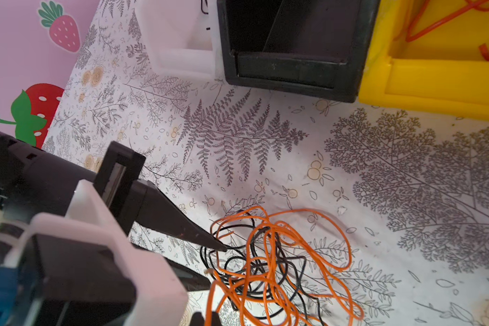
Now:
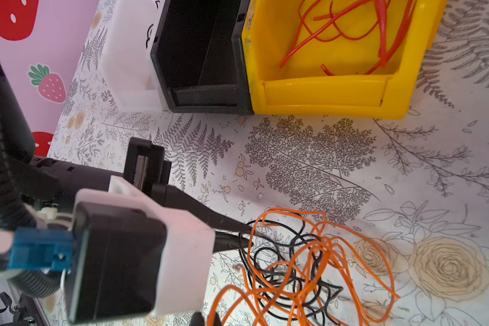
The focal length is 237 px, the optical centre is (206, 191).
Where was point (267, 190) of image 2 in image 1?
[353, 204]
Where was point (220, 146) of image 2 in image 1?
[288, 136]
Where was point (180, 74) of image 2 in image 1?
[247, 34]
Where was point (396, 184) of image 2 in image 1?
out of view
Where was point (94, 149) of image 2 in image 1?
[114, 114]
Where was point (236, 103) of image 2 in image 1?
[332, 83]
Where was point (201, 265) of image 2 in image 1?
moved
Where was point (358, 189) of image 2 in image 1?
out of view
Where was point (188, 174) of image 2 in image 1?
[238, 164]
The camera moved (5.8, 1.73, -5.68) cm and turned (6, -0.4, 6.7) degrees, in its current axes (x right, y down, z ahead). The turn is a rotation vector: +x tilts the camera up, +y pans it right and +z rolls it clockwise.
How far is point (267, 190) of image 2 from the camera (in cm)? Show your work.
Same point in image 1: (353, 204)
Lens distortion: small
With the camera's turn undone = (353, 204) rotated by (-6, 0.4, -6.7) degrees = (358, 212)
Disparity in x = 358 - 267 = 91 px
Pixels from centre = 358 - 206 = 152 px
Depth = (focal length * move right - pixels from centre * move ahead) / disparity = (237 * 5.8 - 152 * (-5.68)) / 91 = (1374.6 - (-863.36)) / 91 = 2237.96 / 91 = 24.6 cm
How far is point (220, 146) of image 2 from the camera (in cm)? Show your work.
Same point in image 1: (288, 136)
Lens distortion: small
With the camera's turn undone = (288, 136) rotated by (-6, 0.4, -6.7) degrees = (283, 152)
Disparity in x = 283 - 220 = 63 px
Pixels from centre = 283 - 206 = 77 px
Depth = (focal length * move right - pixels from centre * move ahead) / disparity = (237 * 5.8 - 77 * (-5.68)) / 63 = (1374.6 - (-437.36)) / 63 = 1811.96 / 63 = 28.8 cm
